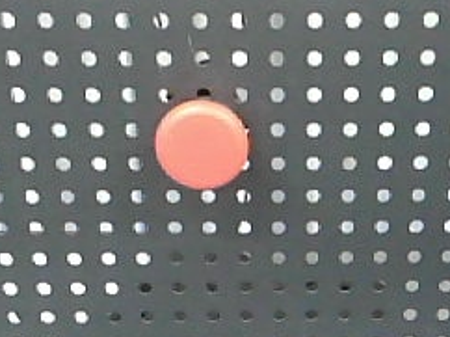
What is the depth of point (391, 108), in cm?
39.2
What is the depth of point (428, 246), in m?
0.42
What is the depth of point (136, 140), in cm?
39.8
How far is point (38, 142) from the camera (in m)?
0.40
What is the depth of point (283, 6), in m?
0.37
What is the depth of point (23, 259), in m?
0.42
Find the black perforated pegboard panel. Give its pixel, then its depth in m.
(445, 231), 0.418 m
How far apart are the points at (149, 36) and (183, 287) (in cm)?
11.9
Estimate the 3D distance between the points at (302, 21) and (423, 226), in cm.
10.8
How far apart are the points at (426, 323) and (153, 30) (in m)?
0.19
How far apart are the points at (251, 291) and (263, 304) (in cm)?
0.9
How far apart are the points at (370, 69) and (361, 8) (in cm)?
2.6
